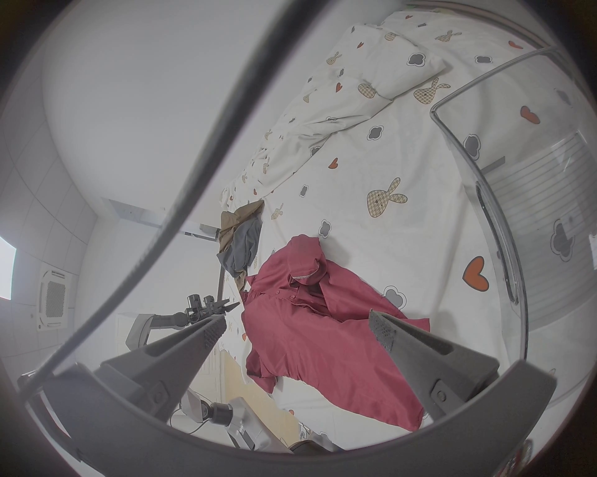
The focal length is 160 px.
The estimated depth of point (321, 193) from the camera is 45 cm.
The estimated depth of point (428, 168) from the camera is 21 cm.
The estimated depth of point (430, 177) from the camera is 21 cm.
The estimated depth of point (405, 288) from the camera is 21 cm.
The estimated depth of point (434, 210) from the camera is 20 cm.
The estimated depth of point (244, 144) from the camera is 106 cm.
